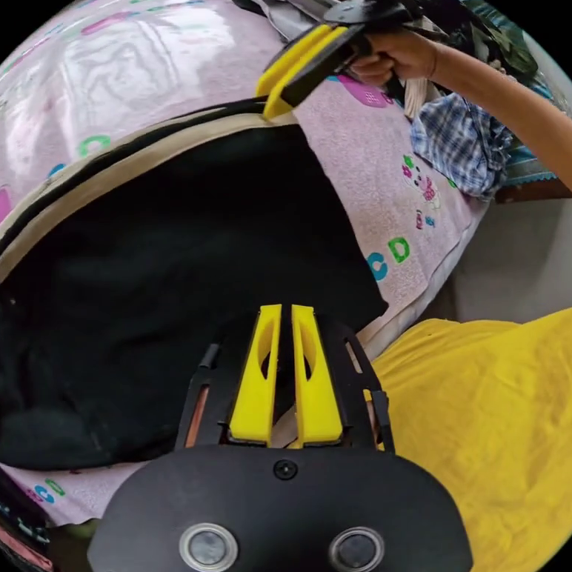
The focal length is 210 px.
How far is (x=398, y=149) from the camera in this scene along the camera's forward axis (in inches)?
14.52

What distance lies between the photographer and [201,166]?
6.75 inches

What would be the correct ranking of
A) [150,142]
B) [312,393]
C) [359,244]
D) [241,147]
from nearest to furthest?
[312,393], [150,142], [241,147], [359,244]

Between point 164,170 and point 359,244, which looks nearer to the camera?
point 164,170

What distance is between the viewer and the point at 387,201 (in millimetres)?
336

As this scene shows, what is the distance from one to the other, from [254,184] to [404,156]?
1.278 ft

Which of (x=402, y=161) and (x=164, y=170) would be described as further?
(x=402, y=161)

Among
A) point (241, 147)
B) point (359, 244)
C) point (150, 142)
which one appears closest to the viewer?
point (150, 142)

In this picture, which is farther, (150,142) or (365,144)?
(365,144)

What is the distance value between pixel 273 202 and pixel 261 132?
0.080 meters

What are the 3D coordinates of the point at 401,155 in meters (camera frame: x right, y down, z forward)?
(0.249, -0.288, 0.371)

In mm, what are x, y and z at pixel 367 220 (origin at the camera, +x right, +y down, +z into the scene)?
(128, -105, 311)

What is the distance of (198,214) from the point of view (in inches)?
7.31

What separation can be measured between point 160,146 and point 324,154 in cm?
23.2

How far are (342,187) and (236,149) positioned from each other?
0.175m

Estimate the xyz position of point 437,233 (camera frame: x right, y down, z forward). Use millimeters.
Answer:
(353, -131, 411)

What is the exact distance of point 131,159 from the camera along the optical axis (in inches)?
5.31

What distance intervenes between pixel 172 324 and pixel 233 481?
0.544 ft

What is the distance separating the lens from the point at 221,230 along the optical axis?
0.196 m

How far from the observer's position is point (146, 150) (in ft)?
0.456

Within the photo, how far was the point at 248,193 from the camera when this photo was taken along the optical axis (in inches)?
7.98

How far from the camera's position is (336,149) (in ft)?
0.970

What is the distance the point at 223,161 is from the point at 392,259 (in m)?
0.291
